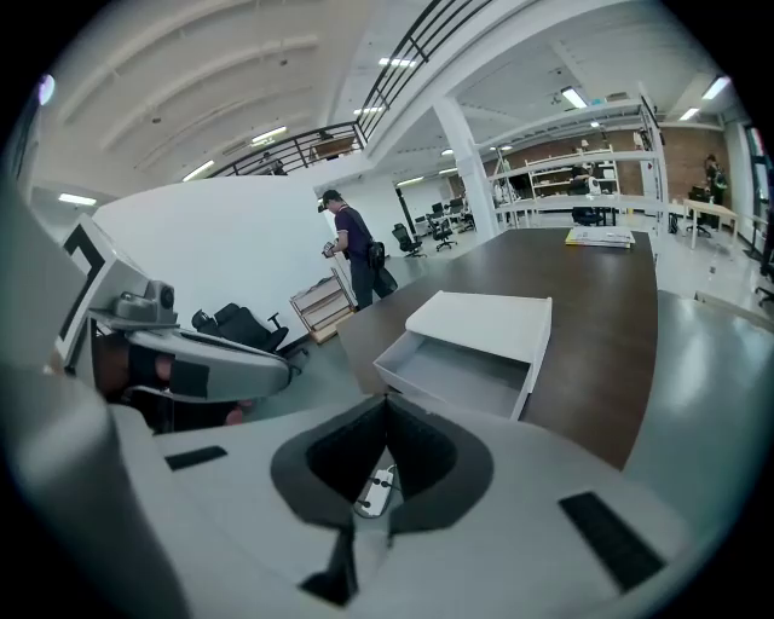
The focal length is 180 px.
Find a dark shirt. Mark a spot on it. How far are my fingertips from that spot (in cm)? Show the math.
Where the fingertips would meet: at (374, 392), depth ≈ 10.7 cm
Dark shirt: at (347, 218), depth ≈ 149.3 cm
Ahead = object depth - fingertip depth = 149.3 - 10.7 = 138.6 cm
Right of the fingertips ≈ -32.6 cm
Down from the fingertips ≈ -82.6 cm
Total distance = sqrt(ahead^2 + right^2 + down^2) = sqrt(138.6^2 + (-32.6)^2 + (-82.6)^2) = 164.6 cm
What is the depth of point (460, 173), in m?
2.146
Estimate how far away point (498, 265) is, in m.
0.648
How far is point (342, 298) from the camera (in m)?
2.686
